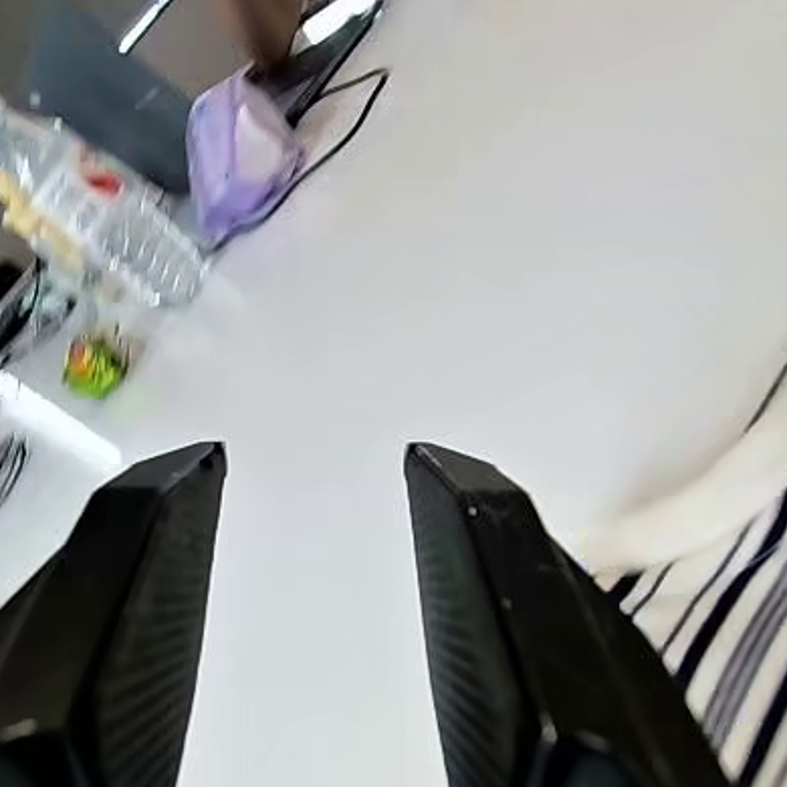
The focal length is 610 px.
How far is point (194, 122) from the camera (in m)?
0.601
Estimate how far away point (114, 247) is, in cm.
52.6
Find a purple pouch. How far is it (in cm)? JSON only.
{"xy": [241, 146], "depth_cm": 55.2}
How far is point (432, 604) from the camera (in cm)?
8.5
